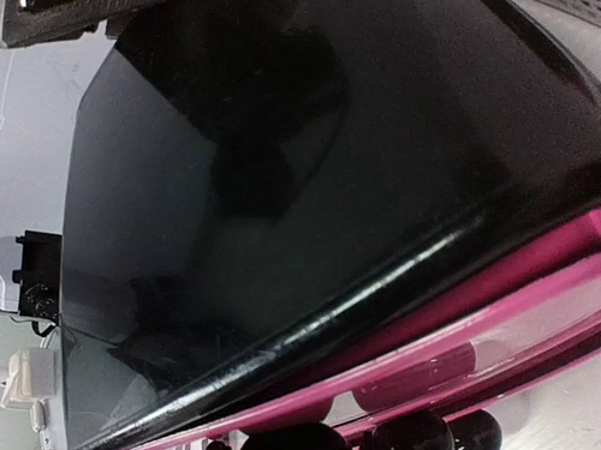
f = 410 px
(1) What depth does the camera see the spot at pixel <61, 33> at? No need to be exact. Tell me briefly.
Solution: The camera sees the spot at pixel <61, 33> at a depth of 14 centimetres.
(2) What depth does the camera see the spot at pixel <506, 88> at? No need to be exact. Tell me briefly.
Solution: The camera sees the spot at pixel <506, 88> at a depth of 5 centimetres.
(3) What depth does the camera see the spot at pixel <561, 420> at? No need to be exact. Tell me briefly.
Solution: The camera sees the spot at pixel <561, 420> at a depth of 16 centimetres.
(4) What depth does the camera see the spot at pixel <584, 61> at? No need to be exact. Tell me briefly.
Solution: The camera sees the spot at pixel <584, 61> at a depth of 20 centimetres.
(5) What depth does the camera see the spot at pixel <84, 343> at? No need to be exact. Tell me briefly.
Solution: The camera sees the spot at pixel <84, 343> at a depth of 11 centimetres.
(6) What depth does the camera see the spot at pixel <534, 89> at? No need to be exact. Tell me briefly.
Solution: The camera sees the spot at pixel <534, 89> at a depth of 5 centimetres.
